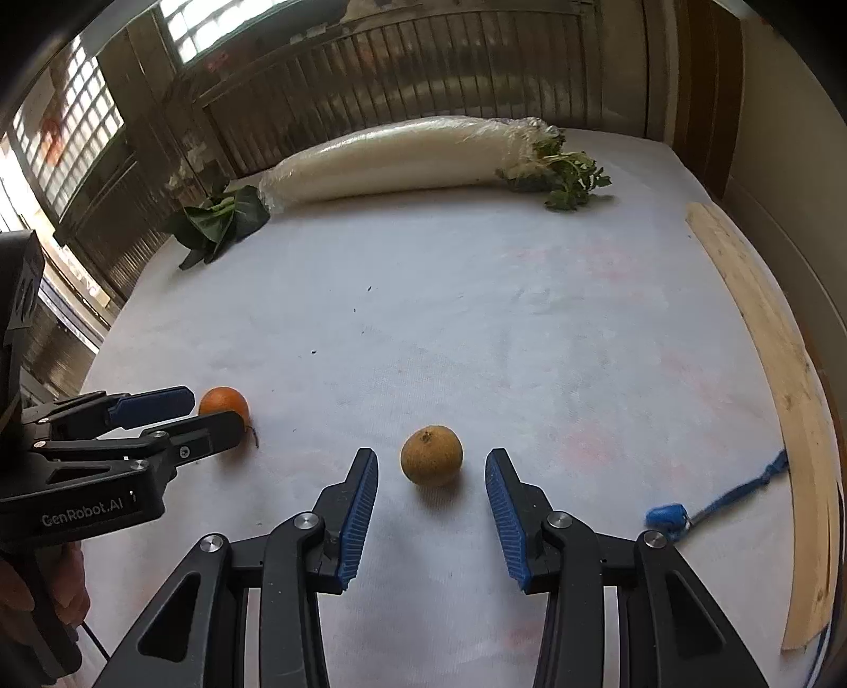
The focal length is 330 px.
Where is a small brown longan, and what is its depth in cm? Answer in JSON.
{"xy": [431, 455], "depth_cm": 11.9}
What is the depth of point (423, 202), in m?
0.253
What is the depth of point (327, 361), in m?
0.182
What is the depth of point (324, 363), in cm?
18.2
